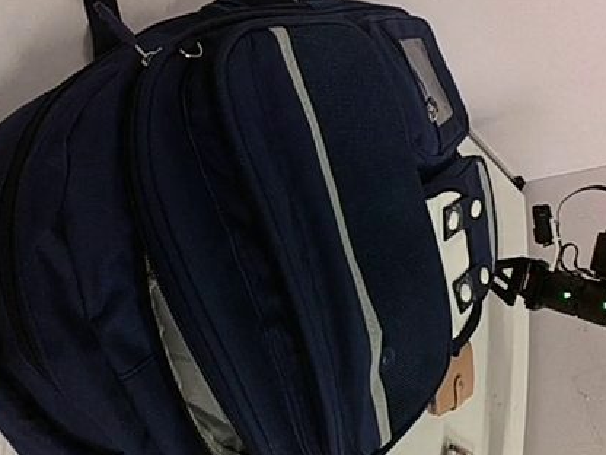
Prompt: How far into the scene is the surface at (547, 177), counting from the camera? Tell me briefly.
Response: The camera is 95.9 cm from the surface at (547, 177).

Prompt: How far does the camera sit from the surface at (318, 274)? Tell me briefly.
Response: It's 21.6 cm away.

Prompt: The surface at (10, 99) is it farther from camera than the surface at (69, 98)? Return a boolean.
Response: True

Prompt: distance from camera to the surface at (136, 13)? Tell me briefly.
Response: 35.8 cm.

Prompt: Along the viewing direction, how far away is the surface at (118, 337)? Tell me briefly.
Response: 19.3 cm or so.

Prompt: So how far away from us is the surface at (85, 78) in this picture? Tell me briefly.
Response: Its depth is about 20.4 cm.

